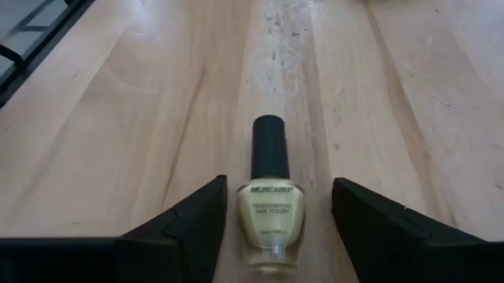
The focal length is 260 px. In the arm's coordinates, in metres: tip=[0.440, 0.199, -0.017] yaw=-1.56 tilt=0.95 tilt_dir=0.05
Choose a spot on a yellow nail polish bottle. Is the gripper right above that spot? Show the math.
Yellow nail polish bottle: at (268, 206)
Going straight down, the gripper lands at: (277, 186)
Error right in the picture ≈ -0.004 m
Error up in the picture ≈ -0.016 m
Picture right, in the arm's axes = (cos(yaw), sin(yaw)) = (cos(-1.56), sin(-1.56)) = (0.011, -1.000)
Picture up, in the arm's axes = (-sin(yaw), cos(yaw)) = (1.000, 0.011)
Move = error right · picture right + error up · picture up = -0.004 · (0.011, -1.000) + (-0.016) · (1.000, 0.011) = (-0.016, 0.004) m
Goal = tip + move = (0.440, 0.199) + (-0.016, 0.004) = (0.424, 0.203) m
Distance to move = √((-0.016)² + 0.004²) = 0.016 m
Lined up (within 0.02 m)? 0.016 < 0.02, so yes
